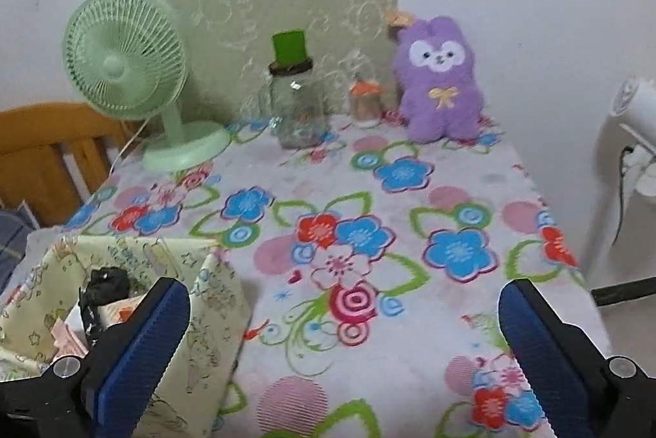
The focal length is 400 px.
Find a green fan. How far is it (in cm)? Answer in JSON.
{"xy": [124, 50], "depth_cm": 49.5}
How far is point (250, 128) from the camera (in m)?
0.76
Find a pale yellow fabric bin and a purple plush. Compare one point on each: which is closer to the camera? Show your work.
Pale yellow fabric bin: pixel (182, 410), depth ≈ 22.0 cm
Purple plush: pixel (434, 65), depth ≈ 61.2 cm
Compare the depths: 22.0 < 61.2
Answer: pale yellow fabric bin
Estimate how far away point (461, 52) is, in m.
0.62
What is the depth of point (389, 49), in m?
0.71
